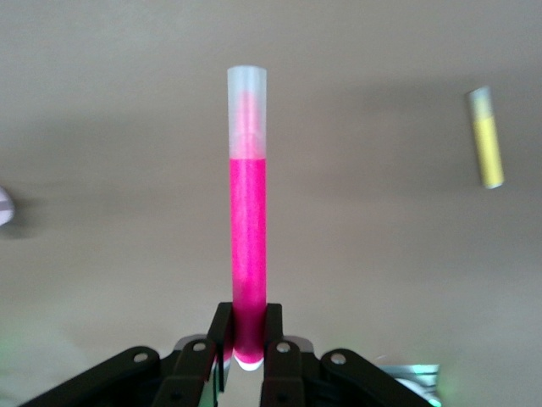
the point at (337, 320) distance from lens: 55.7 centimeters
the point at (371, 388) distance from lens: 9.5 centimeters
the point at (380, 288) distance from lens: 52.0 centimeters
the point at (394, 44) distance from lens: 36.4 centimeters
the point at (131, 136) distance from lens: 43.3 centimeters
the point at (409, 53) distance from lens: 36.7 centimeters
